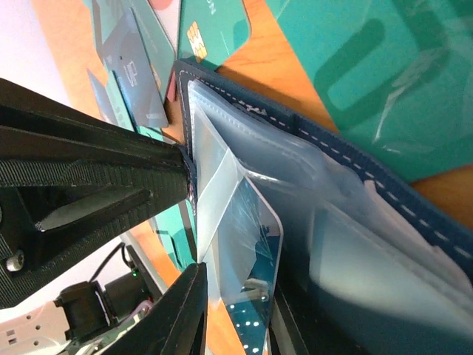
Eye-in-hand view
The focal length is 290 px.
- What offset, measured in the gripper's frame, separates the fingertips from the teal credit card at pixel (388,64)? Reply in plain English.
- I'd say 2.4 cm right, 6.8 cm up and 2.2 cm back.
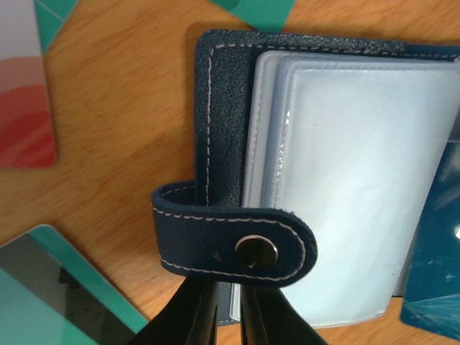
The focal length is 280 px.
- What offset, measured in the gripper's frame, separates the fingertips from the card holder at pixel (197,241)? Reply in plain English.
- I'd say 0.8 cm left, 2.8 cm up and 1.8 cm back.
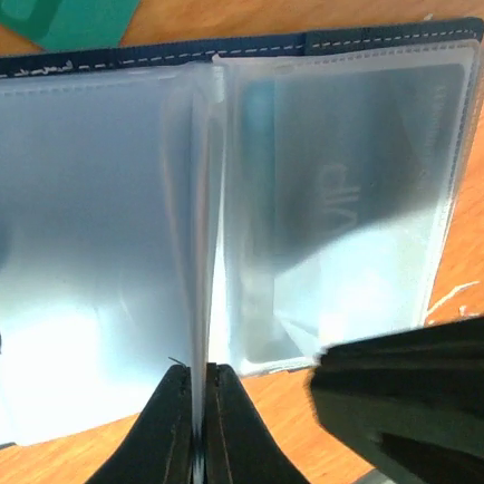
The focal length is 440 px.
- What offset, measured in the gripper's frame, separates the fingertips from the card holder at pixel (243,213)? Reply in plain English.
- I'd say 1.0 cm right, 2.9 cm up and 2.9 cm forward.
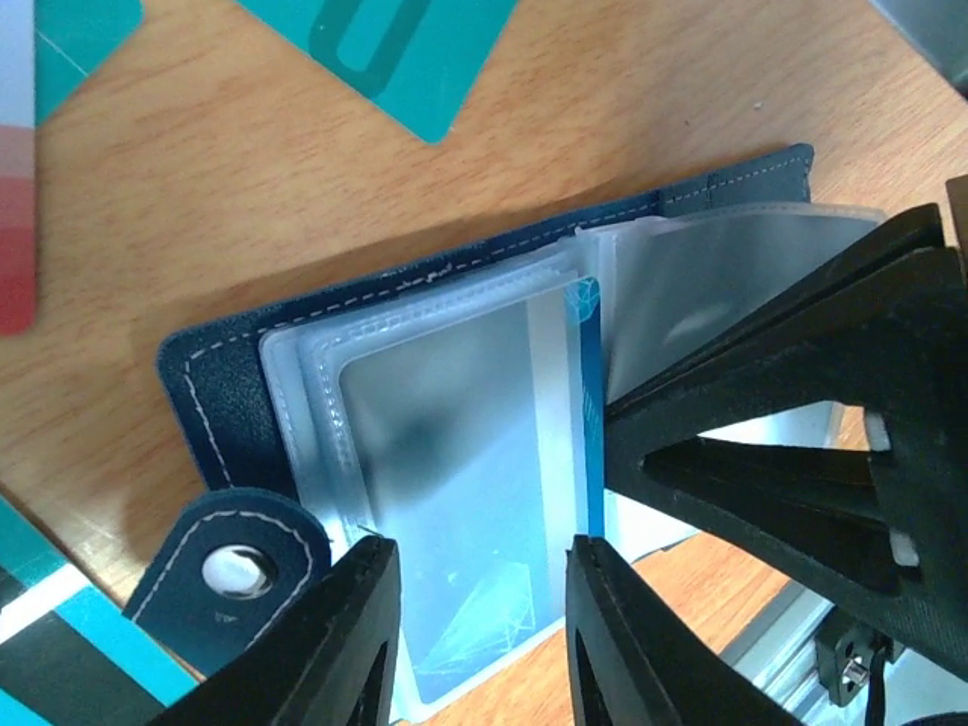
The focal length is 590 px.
- What offset, measured in the gripper's frame, separates the fingertips from the thin credit card at pixel (412,56)? Reply in plain English.
- I'd say 1.2 cm left, 7.4 cm up and 3.6 cm forward.
